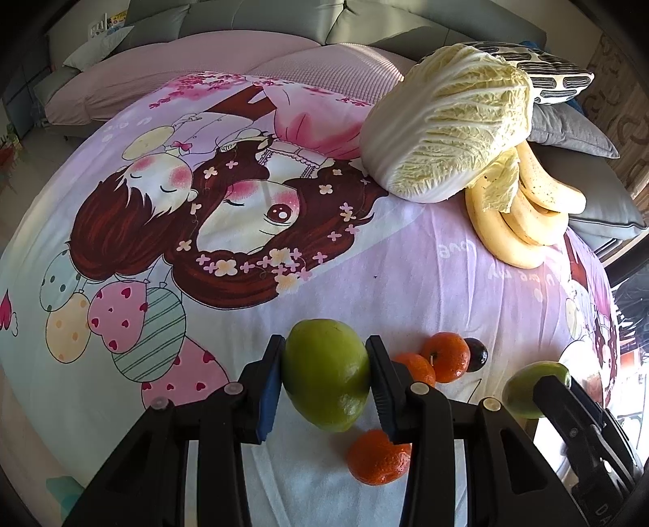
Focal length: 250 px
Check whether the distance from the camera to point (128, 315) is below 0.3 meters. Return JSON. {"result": true}
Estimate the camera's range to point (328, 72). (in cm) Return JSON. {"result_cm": 36.2}
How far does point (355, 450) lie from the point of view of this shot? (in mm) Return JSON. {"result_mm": 122}
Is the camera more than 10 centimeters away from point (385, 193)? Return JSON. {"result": true}
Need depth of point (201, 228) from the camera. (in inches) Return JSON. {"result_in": 7.3}
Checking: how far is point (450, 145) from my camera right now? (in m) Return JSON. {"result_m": 0.143}
